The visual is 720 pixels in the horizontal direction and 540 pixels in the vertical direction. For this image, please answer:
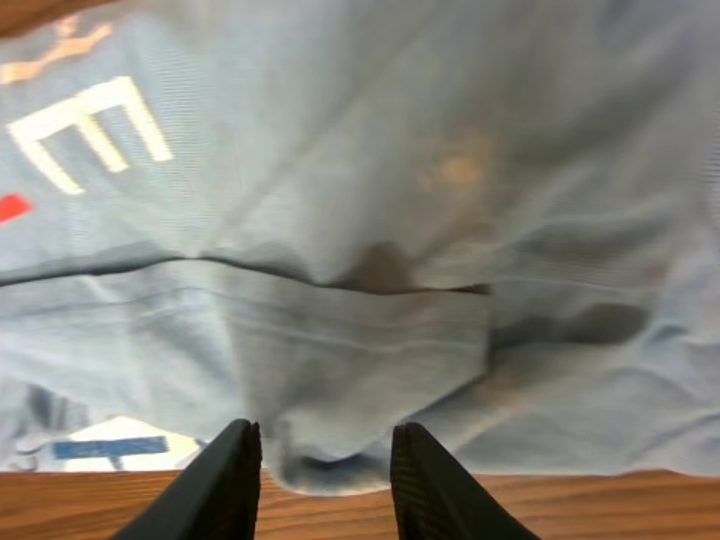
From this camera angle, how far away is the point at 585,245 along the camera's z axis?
132mm

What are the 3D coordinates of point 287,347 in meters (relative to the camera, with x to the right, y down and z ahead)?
(-0.023, 0.025, 0.154)

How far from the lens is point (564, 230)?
13.1 centimetres

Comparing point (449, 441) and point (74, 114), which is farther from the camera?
point (449, 441)

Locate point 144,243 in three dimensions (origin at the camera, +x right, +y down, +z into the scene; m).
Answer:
(-0.063, -0.008, 0.138)

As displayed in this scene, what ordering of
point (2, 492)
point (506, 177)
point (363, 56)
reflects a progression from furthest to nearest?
point (2, 492)
point (506, 177)
point (363, 56)

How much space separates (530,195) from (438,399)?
6.9 centimetres

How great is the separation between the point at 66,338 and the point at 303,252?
0.290 ft

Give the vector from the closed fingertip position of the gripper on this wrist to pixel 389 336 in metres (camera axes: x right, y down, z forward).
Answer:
(0.016, -0.014, 0.056)

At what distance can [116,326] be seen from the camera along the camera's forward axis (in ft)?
0.501

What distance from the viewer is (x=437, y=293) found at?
146mm

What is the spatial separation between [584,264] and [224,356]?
0.110m

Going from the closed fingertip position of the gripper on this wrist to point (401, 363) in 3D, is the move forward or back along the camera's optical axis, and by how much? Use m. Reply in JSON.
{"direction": "forward", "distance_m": 0.058}

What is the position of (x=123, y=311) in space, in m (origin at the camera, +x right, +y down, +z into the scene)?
(-0.076, 0.013, 0.151)

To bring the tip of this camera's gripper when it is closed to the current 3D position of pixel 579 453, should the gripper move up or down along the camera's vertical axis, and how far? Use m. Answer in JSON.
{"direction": "down", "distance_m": 0.026}

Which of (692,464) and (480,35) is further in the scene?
(692,464)

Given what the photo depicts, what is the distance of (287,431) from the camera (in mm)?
165

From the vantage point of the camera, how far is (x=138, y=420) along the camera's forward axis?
18.7cm

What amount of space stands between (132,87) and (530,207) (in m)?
0.102

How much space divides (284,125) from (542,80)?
6.0 centimetres

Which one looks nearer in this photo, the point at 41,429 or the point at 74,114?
the point at 74,114

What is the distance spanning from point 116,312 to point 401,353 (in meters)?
0.092

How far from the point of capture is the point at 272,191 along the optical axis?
0.410 feet

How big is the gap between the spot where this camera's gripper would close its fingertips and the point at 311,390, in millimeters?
65

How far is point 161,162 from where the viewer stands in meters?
0.119

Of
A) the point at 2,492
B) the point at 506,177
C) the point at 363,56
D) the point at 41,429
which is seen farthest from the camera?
the point at 2,492

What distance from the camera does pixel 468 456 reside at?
17.0 cm
